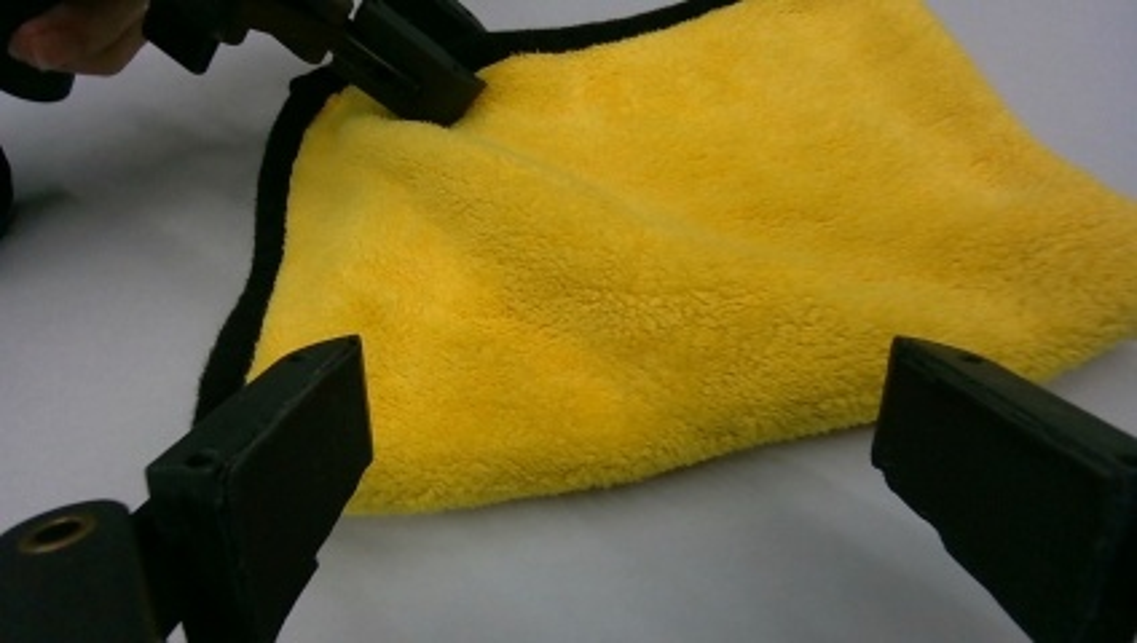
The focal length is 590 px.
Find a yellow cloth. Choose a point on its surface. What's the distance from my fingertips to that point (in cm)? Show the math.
Where the fingertips would meet: pixel (613, 355), depth ~ 11.2 cm
Yellow cloth: pixel (746, 191), depth ~ 15.1 cm
Forward = object depth - fingertip depth = 15.1 - 11.2 = 3.9 cm
Right of the fingertips ~ 3.8 cm
Down from the fingertips ~ -4.0 cm
Total distance = sqrt(forward**2 + right**2 + down**2) = sqrt(3.9**2 + 3.8**2 + (-4.0)**2) = 6.8 cm
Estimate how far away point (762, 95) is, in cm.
16.8
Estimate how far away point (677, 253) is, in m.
0.12
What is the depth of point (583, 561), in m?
0.12
